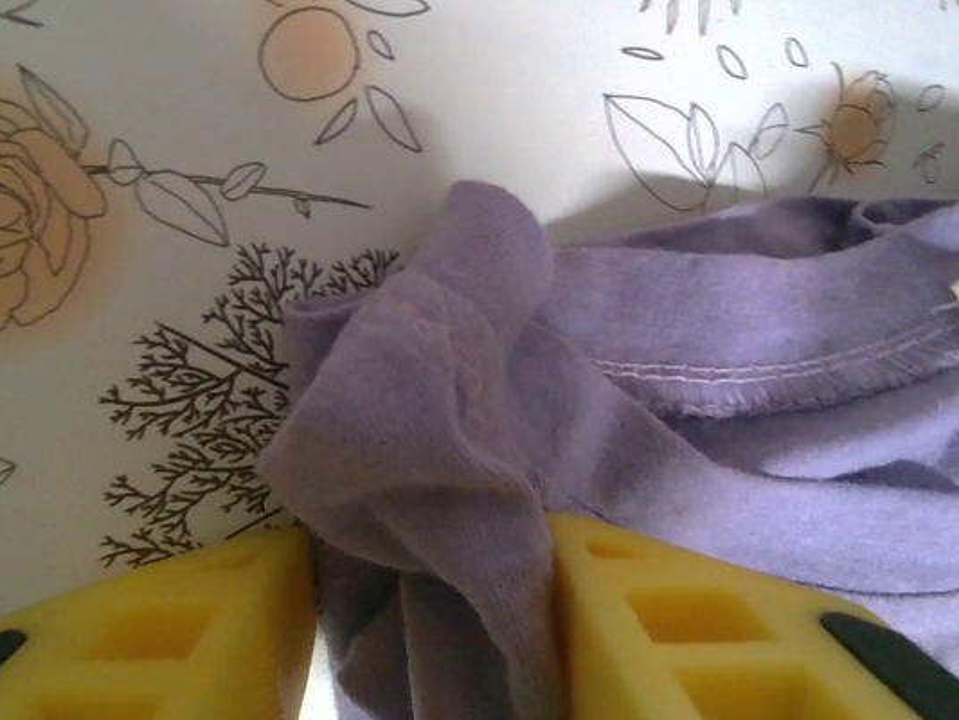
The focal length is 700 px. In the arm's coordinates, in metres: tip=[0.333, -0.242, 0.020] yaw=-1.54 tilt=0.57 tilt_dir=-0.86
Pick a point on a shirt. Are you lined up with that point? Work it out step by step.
Shirt: pixel (438, 398)
Spot straight below the gripper: (420, 545)
Offset right in the image ≈ -0.004 m
Offset up in the image ≈ 0.024 m
Image right, in the arm's axes = (cos(yaw), sin(yaw)) = (cos(-1.54), sin(-1.54)) = (0.031, -1.000)
Image up, in the arm's axes = (-sin(yaw), cos(yaw)) = (1.000, 0.031)
Move = offset right · image right + offset up · image up = -0.004 · (0.031, -1.000) + 0.024 · (1.000, 0.031) = (0.024, 0.005) m
New position = tip + move = (0.333, -0.242) + (0.024, 0.005) = (0.357, -0.237) m
Length of the move = √(0.024² + 0.005²) = 0.025 m
Lined up (within 0.02 m)? 0.025 ≥ 0.02, so no
